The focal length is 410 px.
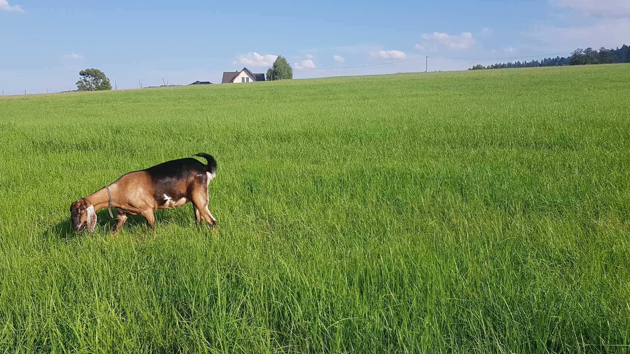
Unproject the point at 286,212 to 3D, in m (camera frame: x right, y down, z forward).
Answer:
(-0.40, 0.50, 5.69)

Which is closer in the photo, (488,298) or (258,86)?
(488,298)

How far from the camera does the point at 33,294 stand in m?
3.51

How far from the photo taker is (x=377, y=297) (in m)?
3.20

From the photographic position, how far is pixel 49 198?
671 cm

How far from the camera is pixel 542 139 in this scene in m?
10.7

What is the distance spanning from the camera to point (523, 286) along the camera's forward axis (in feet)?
10.4

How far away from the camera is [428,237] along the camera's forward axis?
4.51m

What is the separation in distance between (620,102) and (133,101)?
36063mm

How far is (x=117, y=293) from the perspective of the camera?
3.32 m

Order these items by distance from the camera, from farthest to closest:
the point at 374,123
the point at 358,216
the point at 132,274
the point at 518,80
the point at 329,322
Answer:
the point at 518,80 > the point at 374,123 > the point at 358,216 > the point at 132,274 > the point at 329,322

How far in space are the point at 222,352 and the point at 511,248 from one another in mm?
2922

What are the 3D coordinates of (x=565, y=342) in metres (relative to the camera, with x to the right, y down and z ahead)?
(1.52, 1.00, 2.49)

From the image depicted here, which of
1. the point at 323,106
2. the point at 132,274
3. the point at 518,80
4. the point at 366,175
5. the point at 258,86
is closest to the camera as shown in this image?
the point at 132,274

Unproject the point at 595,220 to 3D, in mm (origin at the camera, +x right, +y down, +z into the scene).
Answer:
(3278, 513, 4820)

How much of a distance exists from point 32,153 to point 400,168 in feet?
33.0

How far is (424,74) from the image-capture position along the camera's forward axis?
7606 centimetres

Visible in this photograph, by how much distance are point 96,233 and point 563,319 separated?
5088mm

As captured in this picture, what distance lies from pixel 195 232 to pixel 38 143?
34.0 ft

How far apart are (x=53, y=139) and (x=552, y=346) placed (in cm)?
1434

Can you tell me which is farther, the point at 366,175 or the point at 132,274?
the point at 366,175

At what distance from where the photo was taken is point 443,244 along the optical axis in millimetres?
4209

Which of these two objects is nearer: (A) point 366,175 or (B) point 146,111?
(A) point 366,175
